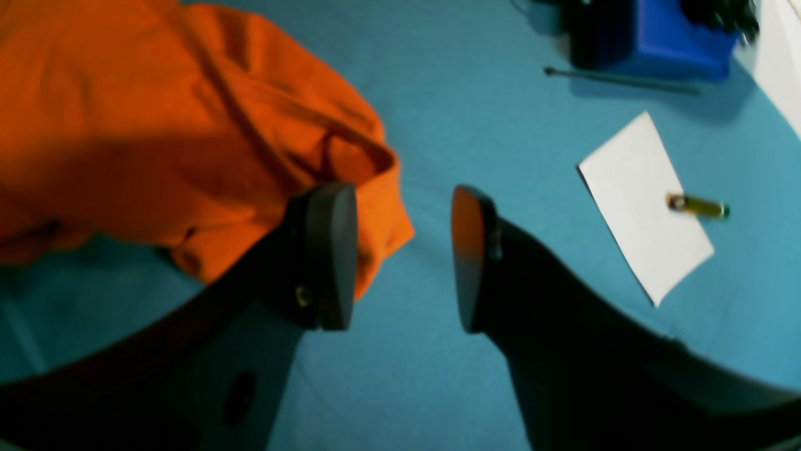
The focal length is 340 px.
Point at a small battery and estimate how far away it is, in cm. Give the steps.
Location: (697, 207)
Endpoints: (666, 199), (729, 214)
Span in pixels = √((729 - 666)² + (214 - 199)²) = 65 px
True span ≈ 5.4 cm
Depth = focal length · true span / span in pixels = 340 · 5.4 / 65 = 28.2 cm
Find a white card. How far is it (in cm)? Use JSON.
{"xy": [644, 202], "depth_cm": 27.3}
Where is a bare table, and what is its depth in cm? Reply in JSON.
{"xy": [476, 114], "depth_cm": 23.3}
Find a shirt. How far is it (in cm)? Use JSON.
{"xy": [156, 139], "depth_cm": 14.9}
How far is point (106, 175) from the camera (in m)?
0.146
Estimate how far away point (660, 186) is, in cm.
27.6
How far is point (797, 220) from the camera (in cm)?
31.9
